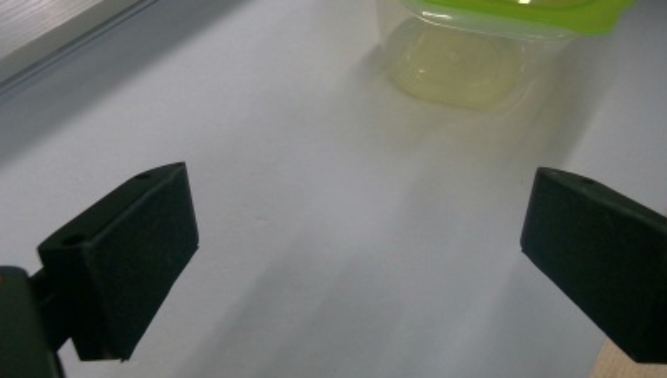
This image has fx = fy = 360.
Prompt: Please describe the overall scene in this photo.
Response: Two dark gripper fingers extend into view from the left and right sides, above a pale, mostly bare surface. A clear plastic container with a green lid is partly visible at the top, and soft shadows fall across the surface.

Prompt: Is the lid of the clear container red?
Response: No, the lid of the clear container is bright green.

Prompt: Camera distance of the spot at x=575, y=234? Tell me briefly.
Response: 7.7 cm from the camera.

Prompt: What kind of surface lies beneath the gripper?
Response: A plain, pale grey or white surface.

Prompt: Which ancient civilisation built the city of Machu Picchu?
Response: Machu Picchu was built by the Inca civilisation in the fifteenth century.

